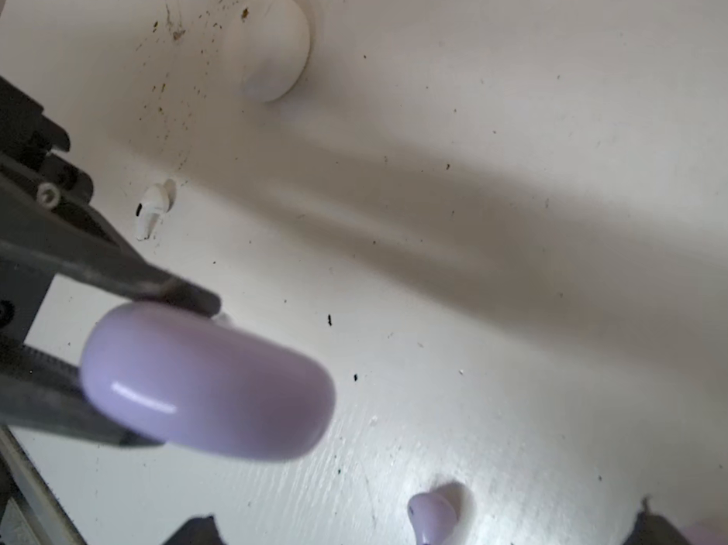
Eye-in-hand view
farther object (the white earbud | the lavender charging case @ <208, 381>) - the white earbud
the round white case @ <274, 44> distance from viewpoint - 9.4 in
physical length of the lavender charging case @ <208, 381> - 1.8 in
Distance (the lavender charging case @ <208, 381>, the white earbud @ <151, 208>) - 9.0 in
